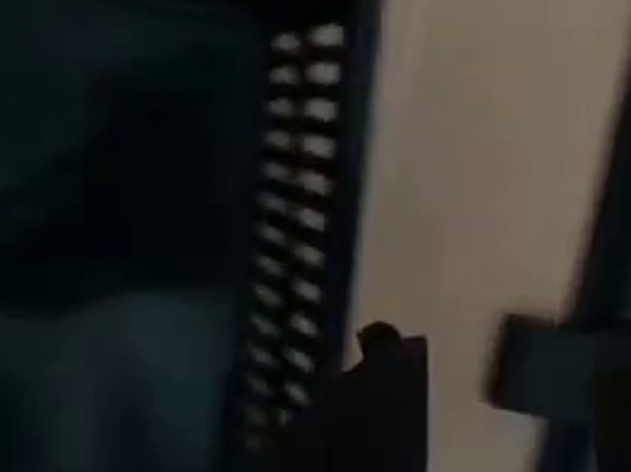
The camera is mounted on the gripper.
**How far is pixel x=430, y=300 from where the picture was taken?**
24.0 centimeters.

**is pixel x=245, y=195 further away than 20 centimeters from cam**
Yes.

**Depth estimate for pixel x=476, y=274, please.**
24.4 centimeters.

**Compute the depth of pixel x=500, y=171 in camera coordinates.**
24.2 centimeters.

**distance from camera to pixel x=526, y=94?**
24.2 centimeters.

